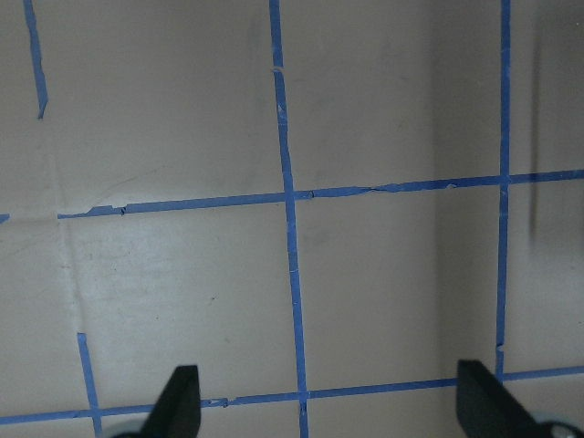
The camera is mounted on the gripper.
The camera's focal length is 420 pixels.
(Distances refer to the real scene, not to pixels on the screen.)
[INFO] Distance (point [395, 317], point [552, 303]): 18.5 cm
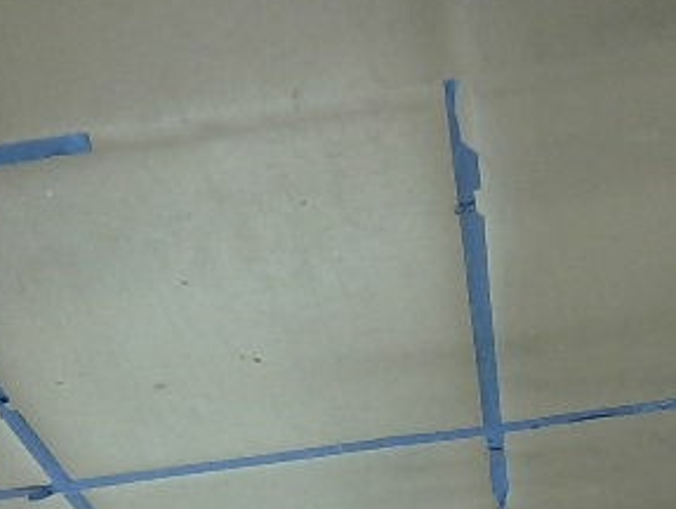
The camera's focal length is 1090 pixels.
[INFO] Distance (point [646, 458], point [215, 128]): 34.8 cm
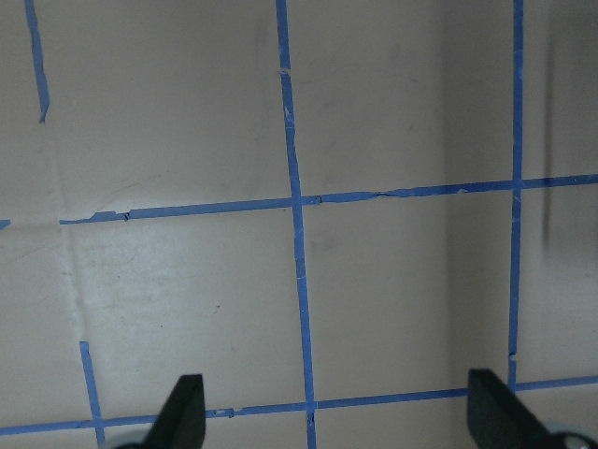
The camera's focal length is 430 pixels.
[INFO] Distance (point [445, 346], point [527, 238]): 15.1 cm
